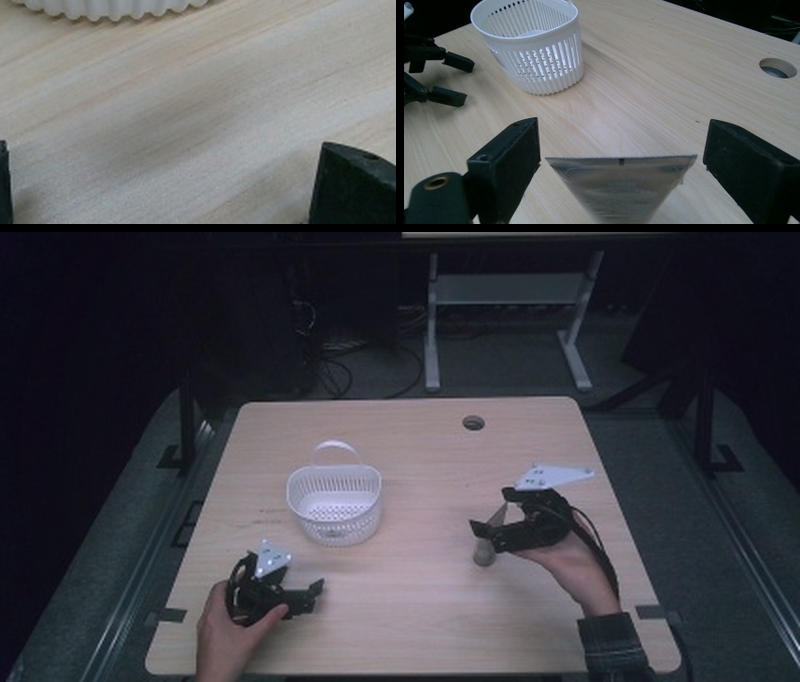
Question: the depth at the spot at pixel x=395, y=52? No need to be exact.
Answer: Roughly 15 centimeters.

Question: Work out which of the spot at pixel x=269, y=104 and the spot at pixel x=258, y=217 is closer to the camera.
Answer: The spot at pixel x=258, y=217.

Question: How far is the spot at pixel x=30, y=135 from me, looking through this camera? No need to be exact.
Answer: Roughly 12 centimeters.

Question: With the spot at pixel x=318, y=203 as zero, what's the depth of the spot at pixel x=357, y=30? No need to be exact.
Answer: Roughly 6 centimeters.

